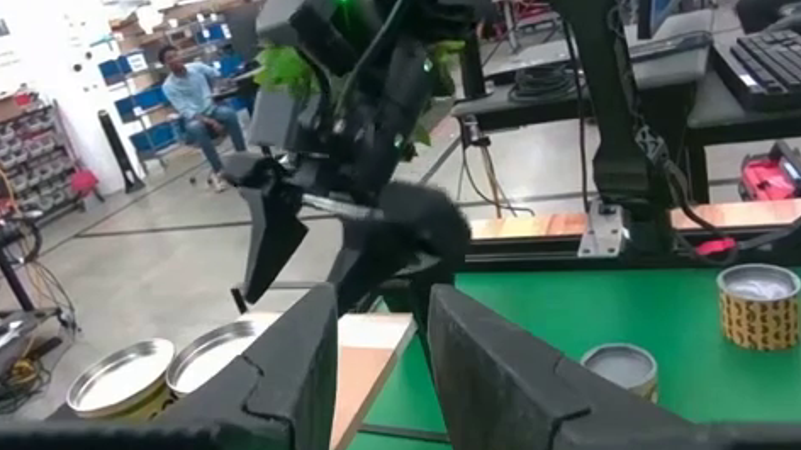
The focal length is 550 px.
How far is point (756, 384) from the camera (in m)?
0.50
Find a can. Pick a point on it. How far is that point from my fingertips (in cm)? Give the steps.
Where the fingertips would meet: pixel (385, 308), depth ~ 11.0 cm
Can: pixel (757, 286), depth ~ 54.8 cm
Ahead = object depth - fingertip depth = 54.8 - 11.0 = 43.8 cm
Right of the fingertips ~ 41.7 cm
Down from the fingertips ~ 5.5 cm
Distance = sqrt(ahead**2 + right**2 + down**2) = sqrt(43.8**2 + 41.7**2 + 5.5**2) = 60.7 cm
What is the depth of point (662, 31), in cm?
119.7
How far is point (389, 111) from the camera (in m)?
0.36
